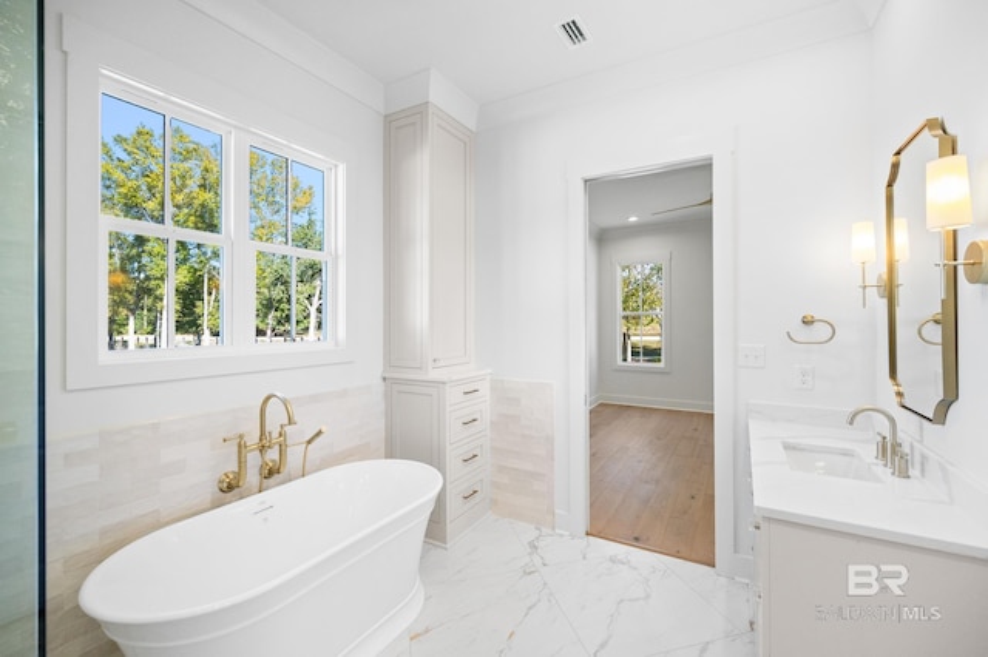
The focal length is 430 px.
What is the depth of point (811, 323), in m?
2.04
